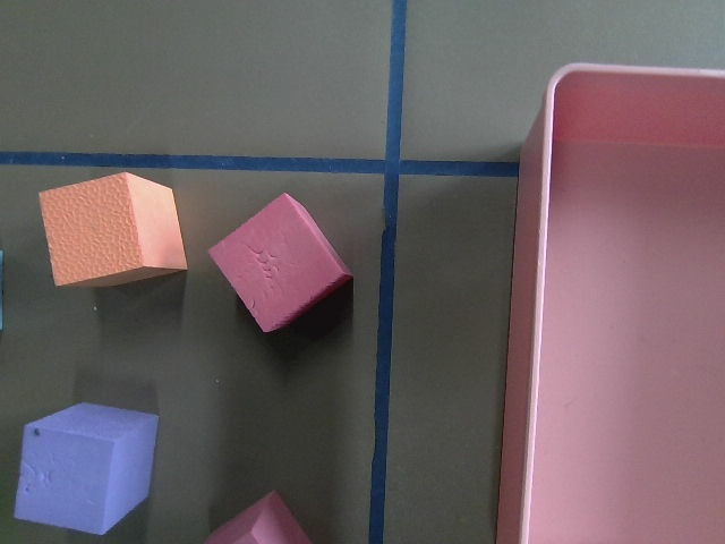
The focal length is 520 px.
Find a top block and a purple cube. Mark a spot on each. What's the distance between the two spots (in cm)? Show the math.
Top block: pixel (111, 226), depth: about 32.2 cm
Purple cube: pixel (86, 464), depth: about 32.3 cm
Offset in the image plane: about 14.8 cm
Depth offset = 32.3 - 32.2 = 0.1 cm
Distance = sqrt(offset in the image plane^2 + depth offset^2) = sqrt(14.8^2 + 0.1^2) = 14.8 cm
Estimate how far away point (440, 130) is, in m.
0.365
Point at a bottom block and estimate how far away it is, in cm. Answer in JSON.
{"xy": [267, 521], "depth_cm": 34.1}
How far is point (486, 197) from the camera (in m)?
0.362
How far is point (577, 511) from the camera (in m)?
0.351
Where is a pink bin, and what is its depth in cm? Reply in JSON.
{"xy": [615, 416], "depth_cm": 35.1}
